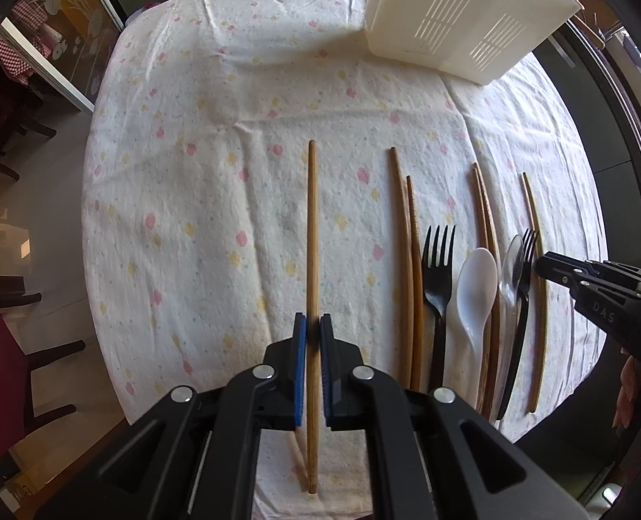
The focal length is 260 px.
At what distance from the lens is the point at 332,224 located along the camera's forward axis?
0.518 ft

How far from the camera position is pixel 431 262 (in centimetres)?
16.1

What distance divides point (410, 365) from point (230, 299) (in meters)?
0.12

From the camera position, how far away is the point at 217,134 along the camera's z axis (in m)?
0.15

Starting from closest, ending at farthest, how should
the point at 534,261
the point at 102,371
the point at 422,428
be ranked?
the point at 422,428 < the point at 102,371 < the point at 534,261

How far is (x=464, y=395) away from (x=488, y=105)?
0.26 meters

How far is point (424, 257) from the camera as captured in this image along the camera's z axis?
0.16m

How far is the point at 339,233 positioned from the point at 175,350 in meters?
0.13

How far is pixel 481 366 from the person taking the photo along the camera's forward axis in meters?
0.17

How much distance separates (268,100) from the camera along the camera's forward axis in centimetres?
15.7

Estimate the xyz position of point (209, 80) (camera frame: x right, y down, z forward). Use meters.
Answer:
(-0.084, -0.140, 0.153)

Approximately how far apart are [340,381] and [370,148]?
145 mm

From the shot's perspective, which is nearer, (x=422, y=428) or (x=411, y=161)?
(x=422, y=428)

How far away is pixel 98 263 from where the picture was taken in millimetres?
139

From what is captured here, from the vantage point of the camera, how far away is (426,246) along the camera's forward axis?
16.1 centimetres

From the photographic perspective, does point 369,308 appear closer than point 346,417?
No

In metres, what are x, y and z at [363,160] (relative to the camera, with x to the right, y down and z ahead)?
(0.029, -0.065, 0.162)

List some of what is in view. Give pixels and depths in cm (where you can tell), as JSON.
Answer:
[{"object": "white slotted basket", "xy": [462, 26]}, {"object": "white spoon", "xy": [476, 285], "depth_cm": 16.0}, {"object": "light wooden chopstick", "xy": [311, 233], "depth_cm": 13.6}, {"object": "flowered tablecloth", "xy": [212, 216], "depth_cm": 15.0}, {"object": "black fork", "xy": [439, 268], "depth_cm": 16.1}]
